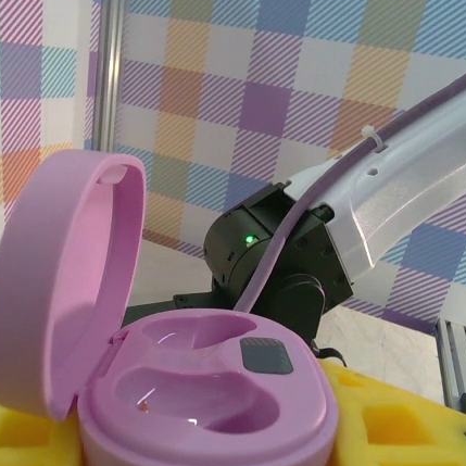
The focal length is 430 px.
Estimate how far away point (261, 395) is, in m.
0.066
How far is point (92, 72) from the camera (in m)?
0.864
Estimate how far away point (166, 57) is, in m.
0.836
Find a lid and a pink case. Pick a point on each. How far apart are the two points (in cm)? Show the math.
Lid: at (32, 293), depth ≈ 5.3 cm
Pink case: at (191, 397), depth ≈ 6.9 cm
Gap across the image ≈ 2.7 cm
Depth gap = 6.9 − 5.3 = 1.6 cm
Distance = √(gap across the image² + depth gap²) = √(2.7² + 1.6²) = 3.1 cm
